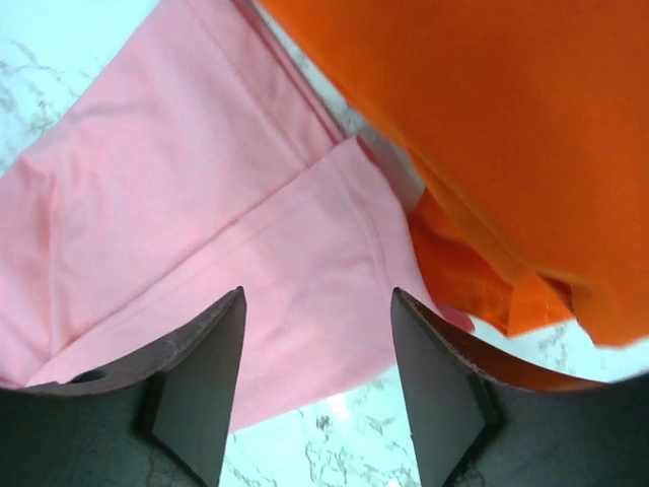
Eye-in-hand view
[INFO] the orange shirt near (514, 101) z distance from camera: 107 mm
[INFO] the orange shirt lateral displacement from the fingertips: 54 mm right
